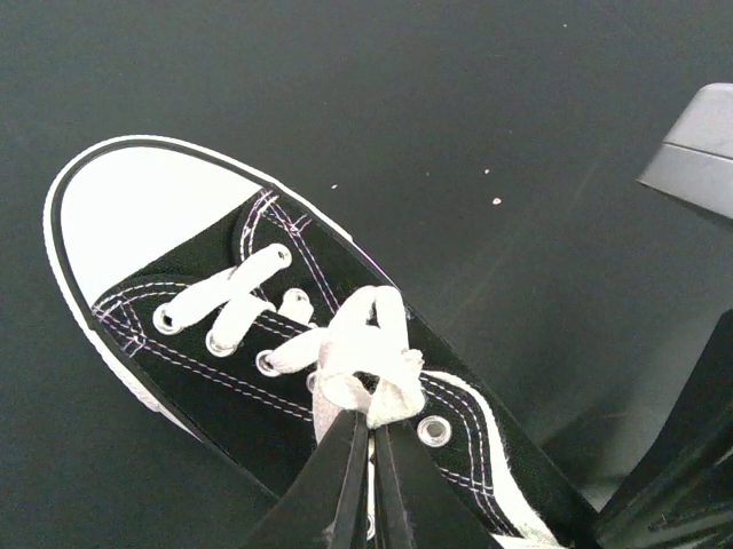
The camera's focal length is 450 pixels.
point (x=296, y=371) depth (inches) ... 5
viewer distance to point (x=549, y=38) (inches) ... 11
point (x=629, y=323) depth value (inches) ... 8
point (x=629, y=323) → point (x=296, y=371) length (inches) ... 6
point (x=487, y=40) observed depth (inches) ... 10
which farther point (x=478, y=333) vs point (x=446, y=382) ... point (x=478, y=333)
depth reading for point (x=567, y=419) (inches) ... 7
